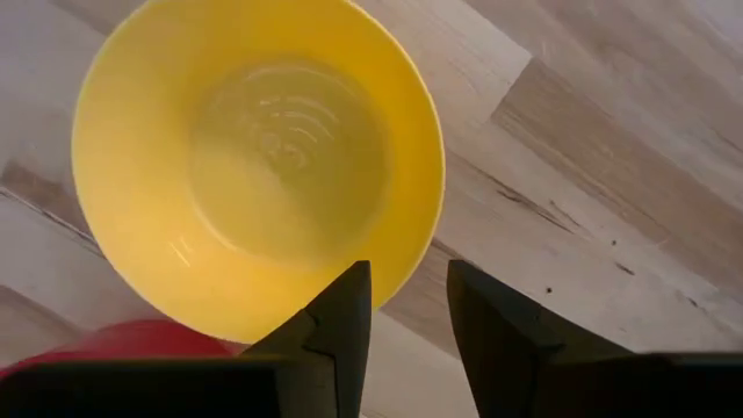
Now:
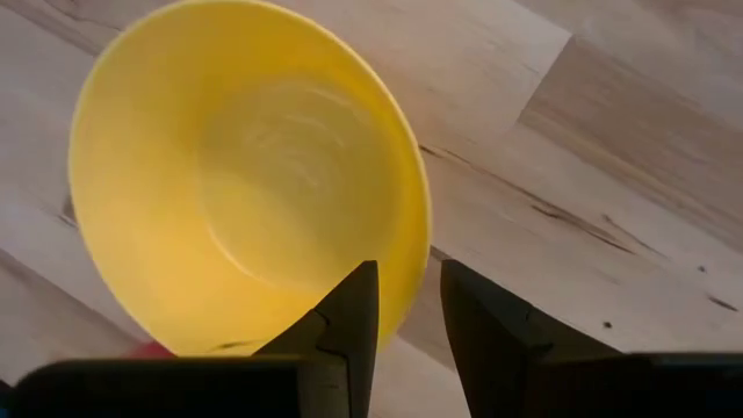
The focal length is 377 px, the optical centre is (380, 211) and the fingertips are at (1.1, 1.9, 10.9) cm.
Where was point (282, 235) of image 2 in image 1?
[271, 208]
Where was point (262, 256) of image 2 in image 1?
[248, 229]
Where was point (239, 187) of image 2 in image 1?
[228, 159]
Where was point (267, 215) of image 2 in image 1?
[256, 188]
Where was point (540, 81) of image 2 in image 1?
[508, 90]
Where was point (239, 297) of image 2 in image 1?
[224, 268]
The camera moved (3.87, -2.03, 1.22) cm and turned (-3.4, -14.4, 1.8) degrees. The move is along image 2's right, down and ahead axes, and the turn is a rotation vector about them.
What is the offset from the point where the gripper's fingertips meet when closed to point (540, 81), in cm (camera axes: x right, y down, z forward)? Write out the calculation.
In image 1: (508, 90)
Lens distortion: small
Corrected for the turn = (508, 90) rotated by (3.4, 14.4, -1.8) degrees = (626, 41)
Parallax in x = 626 - 540 = 86 px
Pixels from centre = 626 - 380 = 246 px
Depth = (focal length · move right - pixels from centre · move ahead) / parallax = (377 · 3.87 - 246 · 1.22) / 86 = (1458.99 - 300.12) / 86 = 1158.87 / 86 = 13.5 cm
Right of the camera = (x - centre x) · depth / focal length = (540 - 380) · 13.5 / 377 = 5.7 cm
Down from the camera = (y - centre y) · depth / focal length = (81 - 211) · 13.5 / 377 = -4.7 cm
Offset = (right, down, depth) - fingertips = (5.7, -4.7, 13.5) - (1.1, 1.9, 10.9) = (4.6, -6.6, 2.6) cm
Between the fingers? no
